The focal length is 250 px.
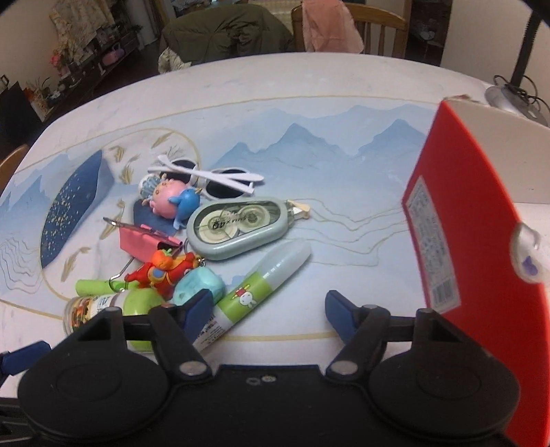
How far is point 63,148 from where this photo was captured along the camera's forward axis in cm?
35.0

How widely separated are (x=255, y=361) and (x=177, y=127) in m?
0.29

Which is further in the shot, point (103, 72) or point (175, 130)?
point (103, 72)

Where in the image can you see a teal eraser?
(198, 287)

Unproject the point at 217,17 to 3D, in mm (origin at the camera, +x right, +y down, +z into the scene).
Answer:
(-218, -907, 768)

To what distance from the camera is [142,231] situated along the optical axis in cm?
18.8

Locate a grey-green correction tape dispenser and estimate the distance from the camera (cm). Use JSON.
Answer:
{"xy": [237, 227], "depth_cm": 19.7}

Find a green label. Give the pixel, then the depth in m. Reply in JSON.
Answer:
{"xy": [261, 285], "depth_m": 0.169}

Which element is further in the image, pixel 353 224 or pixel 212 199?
pixel 212 199

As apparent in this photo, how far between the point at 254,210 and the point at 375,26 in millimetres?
1013

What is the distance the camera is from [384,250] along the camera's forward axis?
0.19 m

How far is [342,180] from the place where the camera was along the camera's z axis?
0.747ft

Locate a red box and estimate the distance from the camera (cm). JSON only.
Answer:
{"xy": [481, 258], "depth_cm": 9.9}

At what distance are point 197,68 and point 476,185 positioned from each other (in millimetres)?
488

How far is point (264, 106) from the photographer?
0.30 metres

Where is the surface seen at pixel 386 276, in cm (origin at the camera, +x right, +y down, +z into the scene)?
(8.9, 3.2, 17.9)

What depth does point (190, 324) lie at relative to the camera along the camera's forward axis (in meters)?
0.10

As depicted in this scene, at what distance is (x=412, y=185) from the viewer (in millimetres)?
179

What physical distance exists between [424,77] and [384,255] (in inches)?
14.95

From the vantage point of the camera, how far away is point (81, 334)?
0.207 feet

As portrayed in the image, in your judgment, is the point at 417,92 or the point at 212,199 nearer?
the point at 212,199
